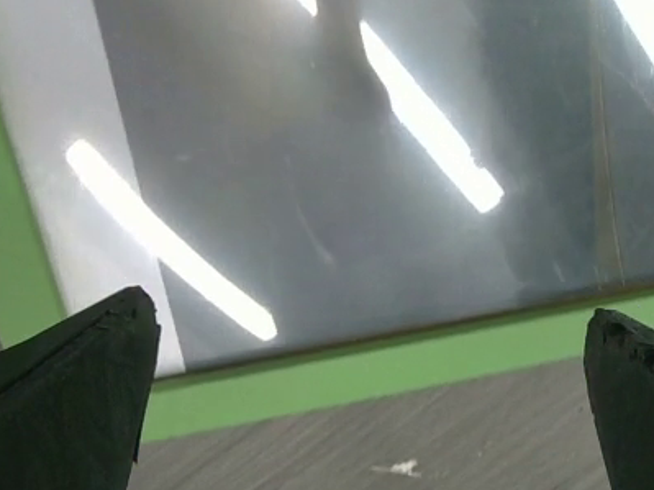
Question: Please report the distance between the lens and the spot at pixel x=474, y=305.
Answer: 27.6 centimeters.

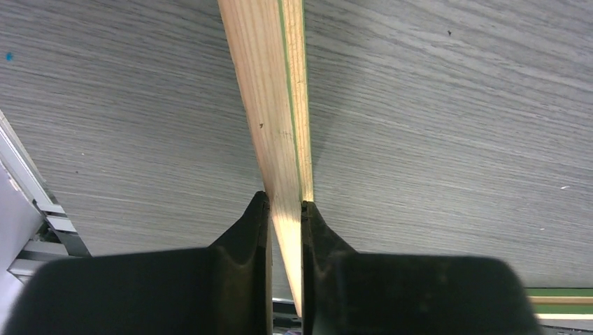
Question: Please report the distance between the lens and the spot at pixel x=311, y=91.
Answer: 11.6 centimeters.

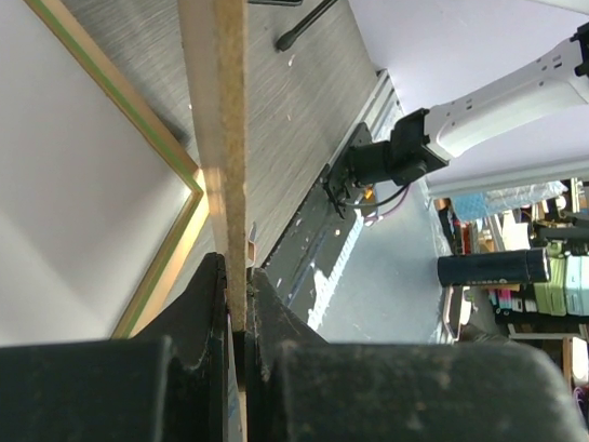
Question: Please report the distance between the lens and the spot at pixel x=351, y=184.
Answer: 73.4 centimeters.

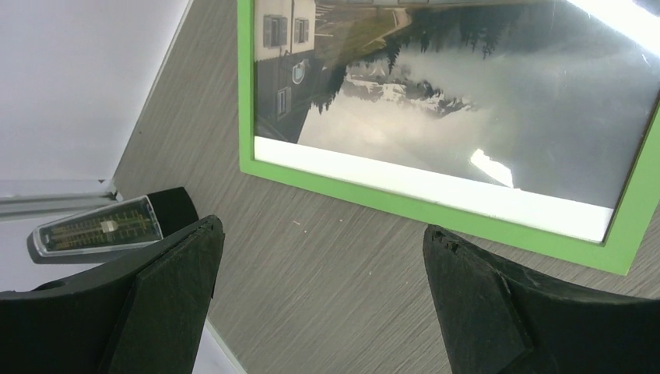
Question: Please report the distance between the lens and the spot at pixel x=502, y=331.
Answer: 8.2 centimeters.

